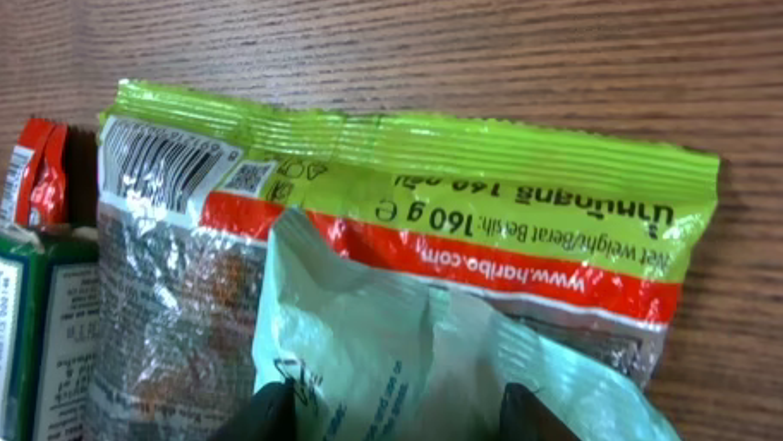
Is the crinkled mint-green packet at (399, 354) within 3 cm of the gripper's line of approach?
Yes.
